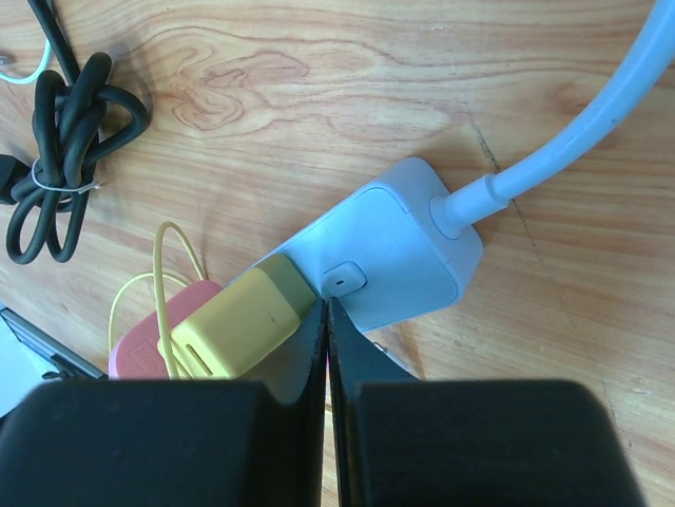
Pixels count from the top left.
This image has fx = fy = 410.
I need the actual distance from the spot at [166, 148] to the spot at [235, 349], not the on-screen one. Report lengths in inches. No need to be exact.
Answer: Around 5 inches
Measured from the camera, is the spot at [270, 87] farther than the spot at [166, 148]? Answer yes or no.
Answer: No
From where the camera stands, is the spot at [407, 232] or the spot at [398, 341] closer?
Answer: The spot at [407, 232]
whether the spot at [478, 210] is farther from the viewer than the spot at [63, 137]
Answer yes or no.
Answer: No
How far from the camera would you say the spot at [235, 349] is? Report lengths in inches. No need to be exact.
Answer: Around 5 inches
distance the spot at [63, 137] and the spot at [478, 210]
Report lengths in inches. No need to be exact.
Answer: Around 7 inches
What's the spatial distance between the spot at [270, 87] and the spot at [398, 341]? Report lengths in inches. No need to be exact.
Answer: Around 5 inches
